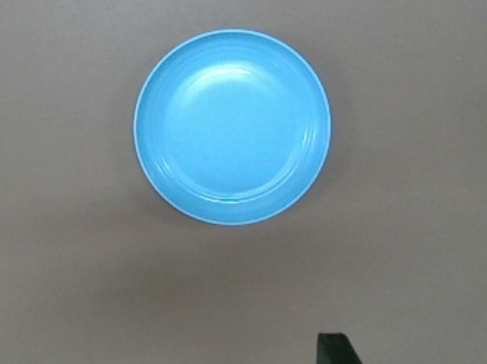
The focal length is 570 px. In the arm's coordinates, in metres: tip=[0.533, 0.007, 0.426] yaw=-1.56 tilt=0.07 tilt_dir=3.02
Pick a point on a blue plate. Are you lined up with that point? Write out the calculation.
Blue plate: at (233, 124)
Where the gripper would land: (181, 128)
Error right in the picture: about 0.054 m
Error up in the picture: about 0.002 m
Picture right, in the arm's axes = (cos(yaw), sin(yaw)) = (cos(-1.56), sin(-1.56)) = (0.011, -1.000)
Picture up, in the arm's axes = (-sin(yaw), cos(yaw)) = (1.000, 0.011)
Move = error right * picture right + error up * picture up = 0.054 * (0.011, -1.000) + 0.002 * (1.000, 0.011) = (0.003, -0.054) m
New position = tip + move = (0.533, 0.007) + (0.003, -0.054) = (0.536, -0.047) m
Length of the move = sqrt(0.003^2 + (-0.054)^2) = 0.054 m
Lined up (within 0.02 m)? 0.054 >= 0.02, so no
